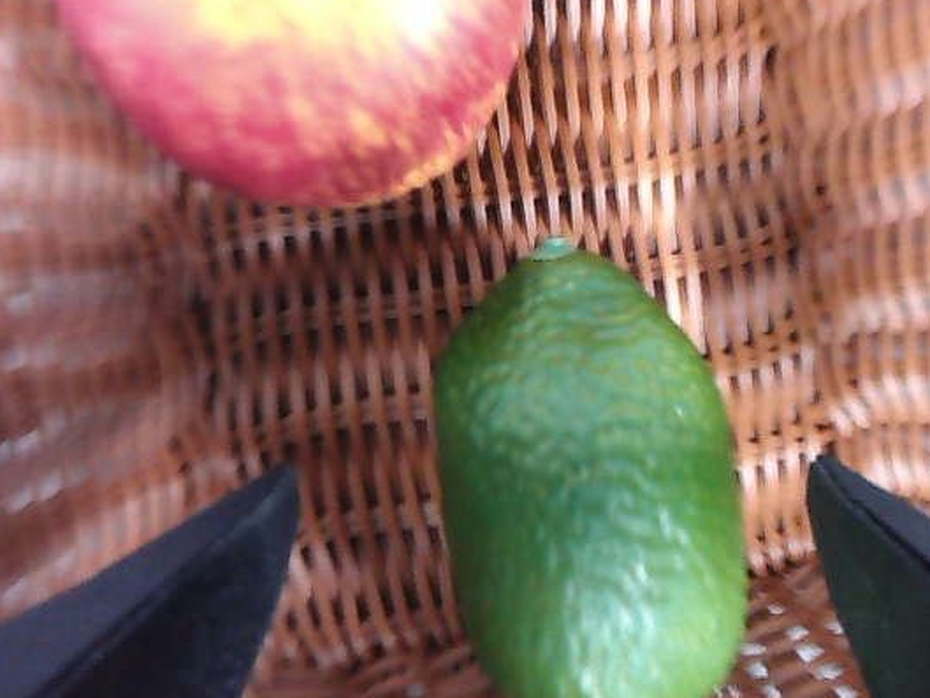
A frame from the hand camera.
What move in the gripper's own frame would carry the fingertips to the avocado at (x=588, y=482) (meters)? right: 0.004 meters, up: 0.003 meters, back: 0.004 meters
